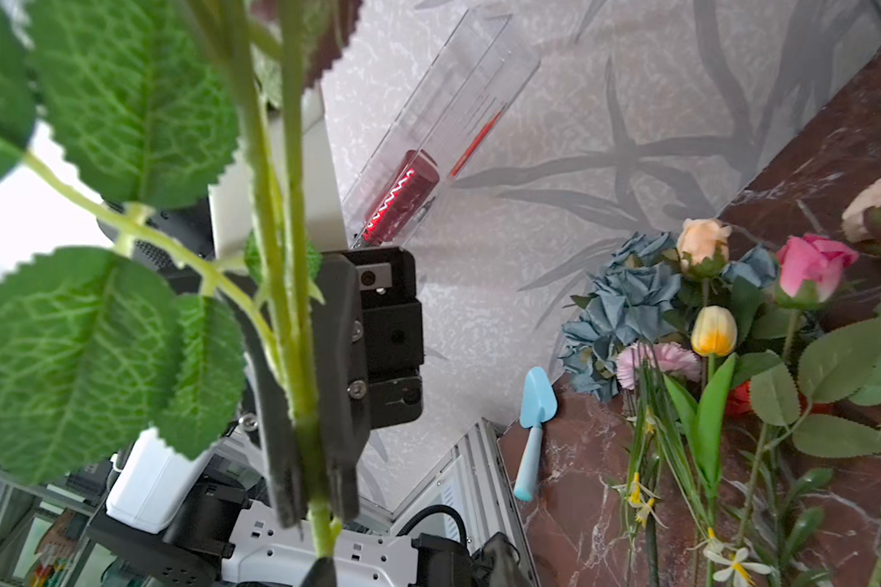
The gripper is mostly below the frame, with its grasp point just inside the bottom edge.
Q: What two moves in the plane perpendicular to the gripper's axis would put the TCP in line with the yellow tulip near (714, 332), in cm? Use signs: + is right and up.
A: 27.5, -8.1
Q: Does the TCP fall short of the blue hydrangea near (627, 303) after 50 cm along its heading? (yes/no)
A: no
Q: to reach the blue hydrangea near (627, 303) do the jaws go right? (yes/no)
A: yes
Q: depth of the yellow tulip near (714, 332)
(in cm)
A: 38.2
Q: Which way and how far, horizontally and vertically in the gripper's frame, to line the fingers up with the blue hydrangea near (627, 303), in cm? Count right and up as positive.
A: 21.3, -7.1
